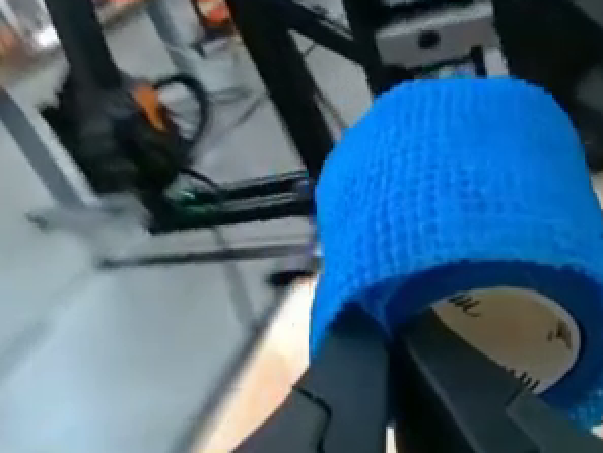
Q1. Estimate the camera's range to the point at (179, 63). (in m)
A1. ~3.94 metres

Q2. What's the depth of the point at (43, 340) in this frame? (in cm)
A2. ~236 centimetres

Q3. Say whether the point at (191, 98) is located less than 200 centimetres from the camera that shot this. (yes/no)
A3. No

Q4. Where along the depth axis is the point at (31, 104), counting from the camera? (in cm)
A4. ~312 centimetres

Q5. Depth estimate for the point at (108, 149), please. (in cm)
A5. ~75 centimetres

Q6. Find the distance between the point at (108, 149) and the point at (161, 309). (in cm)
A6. ~149 centimetres

